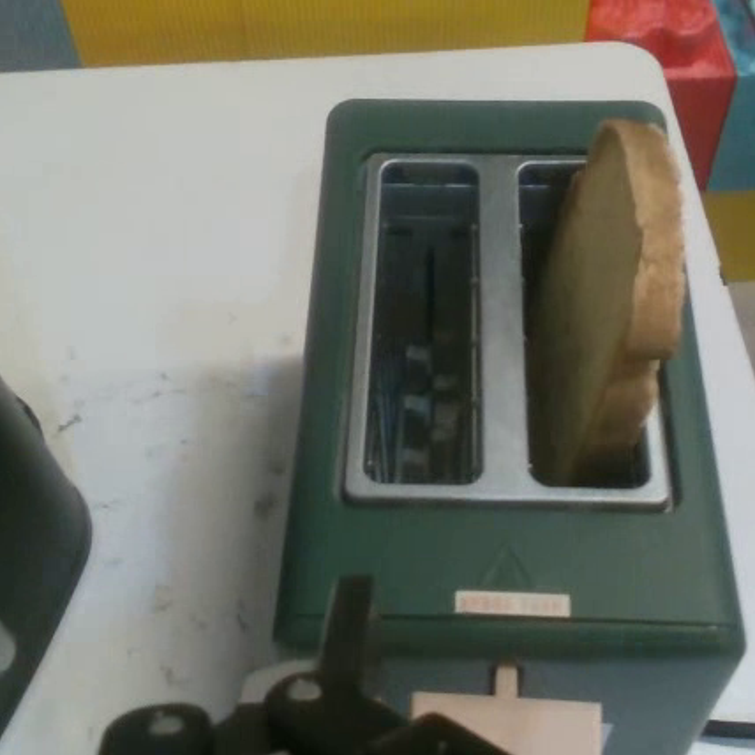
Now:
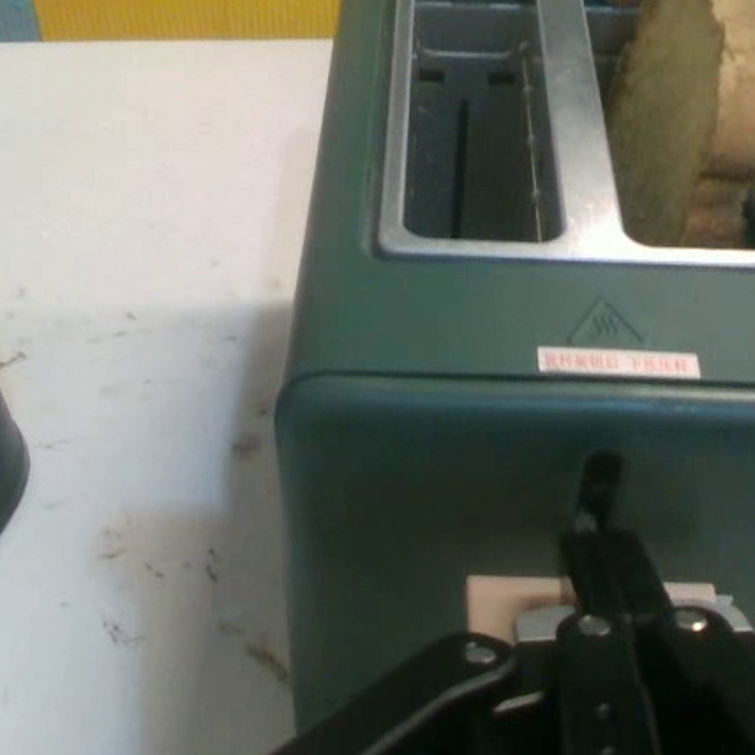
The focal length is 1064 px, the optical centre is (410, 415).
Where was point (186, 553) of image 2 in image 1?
[220, 604]
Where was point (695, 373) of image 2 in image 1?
[566, 612]
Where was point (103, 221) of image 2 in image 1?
[135, 277]
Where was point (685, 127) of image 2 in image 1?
[587, 358]
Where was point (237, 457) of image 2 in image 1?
[258, 515]
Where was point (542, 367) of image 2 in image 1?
[458, 609]
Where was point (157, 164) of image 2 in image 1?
[179, 212]
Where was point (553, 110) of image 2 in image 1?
[484, 335]
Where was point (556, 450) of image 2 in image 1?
[470, 663]
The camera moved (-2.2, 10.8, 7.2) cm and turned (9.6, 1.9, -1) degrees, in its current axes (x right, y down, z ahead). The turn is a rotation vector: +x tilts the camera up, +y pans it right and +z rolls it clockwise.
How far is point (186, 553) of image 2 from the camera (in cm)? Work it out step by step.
Match in image 1: (220, 604)
Lens distortion: small
Corrected for the turn = (220, 604) rotated by (-9.6, -1.9, 1) degrees = (169, 793)
Shift in y = 793 - 553 = 240 px
Pixels from centre = 793 - 415 = 378 px
Depth = (focal length * move down - pixels from centre * move ahead) / shift = (1064 * 10.8 - 378 * 7.2) / 240 = (11491.2 - 2721.6) / 240 = 8769.6 / 240 = 36.5 cm
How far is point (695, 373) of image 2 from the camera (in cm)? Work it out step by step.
Match in image 1: (566, 612)
Lens distortion: small
Corrected for the turn = (566, 612) rotated by (-9.6, -1.9, 1) degrees = (531, 805)
Shift in y = 805 - 373 = 432 px
Pixels from centre = 805 - 415 = 390 px
Depth = (focal length * move down - pixels from centre * move ahead) / shift = (1064 * 10.8 - 390 * 7.2) / 432 = (11491.2 - 2808) / 432 = 8683.2 / 432 = 20.1 cm
